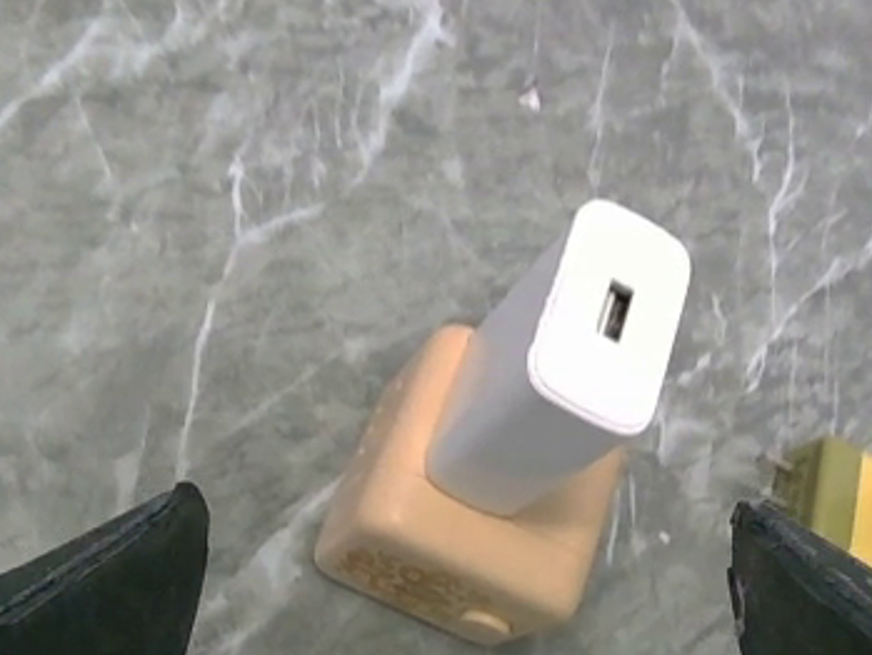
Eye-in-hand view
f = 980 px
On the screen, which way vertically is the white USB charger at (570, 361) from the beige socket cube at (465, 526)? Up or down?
up
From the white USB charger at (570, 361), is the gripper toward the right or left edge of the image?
left
